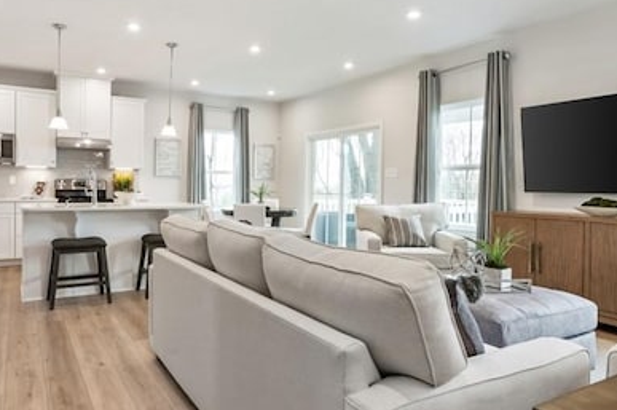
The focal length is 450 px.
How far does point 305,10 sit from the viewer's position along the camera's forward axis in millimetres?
4081

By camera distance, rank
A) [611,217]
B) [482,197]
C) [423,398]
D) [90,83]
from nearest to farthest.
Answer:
[423,398] < [611,217] < [482,197] < [90,83]

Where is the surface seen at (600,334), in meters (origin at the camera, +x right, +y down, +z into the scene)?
(2.22, 0.99, 3.93)

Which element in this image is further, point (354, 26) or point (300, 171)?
point (300, 171)

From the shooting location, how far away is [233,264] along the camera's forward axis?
1966 mm

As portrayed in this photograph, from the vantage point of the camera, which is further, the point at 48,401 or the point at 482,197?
the point at 482,197

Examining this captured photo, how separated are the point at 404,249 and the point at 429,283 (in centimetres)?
346

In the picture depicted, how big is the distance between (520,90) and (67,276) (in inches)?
190

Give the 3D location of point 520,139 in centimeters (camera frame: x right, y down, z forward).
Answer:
(206, -66, 485)

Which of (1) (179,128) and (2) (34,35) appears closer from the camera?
(2) (34,35)

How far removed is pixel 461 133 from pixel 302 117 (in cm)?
315

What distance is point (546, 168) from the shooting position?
4.59 m

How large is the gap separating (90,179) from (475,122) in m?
5.09

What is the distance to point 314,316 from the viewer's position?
150 cm

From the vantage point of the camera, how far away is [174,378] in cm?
250

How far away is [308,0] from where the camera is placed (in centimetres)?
386

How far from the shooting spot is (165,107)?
7156mm

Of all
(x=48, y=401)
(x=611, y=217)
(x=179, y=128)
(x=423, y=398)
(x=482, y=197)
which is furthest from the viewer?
(x=179, y=128)

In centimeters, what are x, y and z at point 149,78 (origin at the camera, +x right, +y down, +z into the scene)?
(-242, -190, 652)

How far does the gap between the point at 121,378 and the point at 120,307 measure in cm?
155

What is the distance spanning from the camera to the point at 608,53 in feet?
14.0

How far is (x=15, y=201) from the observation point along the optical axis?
555cm

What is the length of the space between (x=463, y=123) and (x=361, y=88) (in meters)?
1.81
